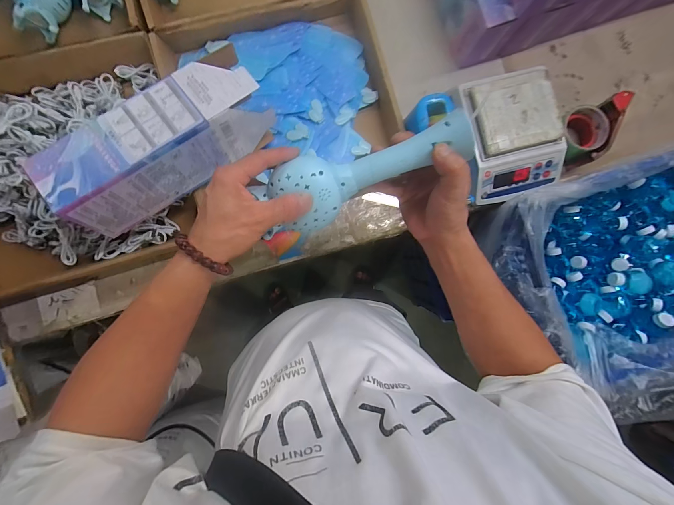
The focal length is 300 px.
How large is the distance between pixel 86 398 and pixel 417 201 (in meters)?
0.361

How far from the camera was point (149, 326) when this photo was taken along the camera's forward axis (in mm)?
259

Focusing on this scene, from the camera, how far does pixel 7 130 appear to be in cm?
45.4

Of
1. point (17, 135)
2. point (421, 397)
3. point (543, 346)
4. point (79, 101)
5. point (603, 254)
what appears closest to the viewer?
point (421, 397)

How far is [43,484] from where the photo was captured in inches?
8.35

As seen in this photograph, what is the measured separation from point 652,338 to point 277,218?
766 mm

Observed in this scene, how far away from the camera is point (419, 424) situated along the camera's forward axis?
23.1 centimetres

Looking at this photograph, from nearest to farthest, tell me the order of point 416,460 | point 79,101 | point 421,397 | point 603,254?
point 416,460 → point 421,397 → point 79,101 → point 603,254

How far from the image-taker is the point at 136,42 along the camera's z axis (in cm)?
52.1

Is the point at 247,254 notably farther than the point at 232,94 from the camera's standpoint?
Yes

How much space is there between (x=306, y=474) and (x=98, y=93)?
66.4 cm

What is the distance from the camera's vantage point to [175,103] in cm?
39.8

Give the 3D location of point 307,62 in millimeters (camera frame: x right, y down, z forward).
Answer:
(-55, -352, 553)

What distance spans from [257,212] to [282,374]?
6.47 inches

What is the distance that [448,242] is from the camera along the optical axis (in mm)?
318

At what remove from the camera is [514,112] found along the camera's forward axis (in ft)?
1.739

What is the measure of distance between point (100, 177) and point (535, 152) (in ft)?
2.258

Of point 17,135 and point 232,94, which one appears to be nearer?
point 232,94

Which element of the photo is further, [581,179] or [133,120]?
[581,179]

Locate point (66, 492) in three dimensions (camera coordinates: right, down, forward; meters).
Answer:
(-0.188, 0.168, 0.209)

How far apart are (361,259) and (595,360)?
2.825ft

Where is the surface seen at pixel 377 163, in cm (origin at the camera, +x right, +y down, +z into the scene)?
(4.1, -8.9, 29.9)

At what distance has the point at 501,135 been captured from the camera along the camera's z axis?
523 mm
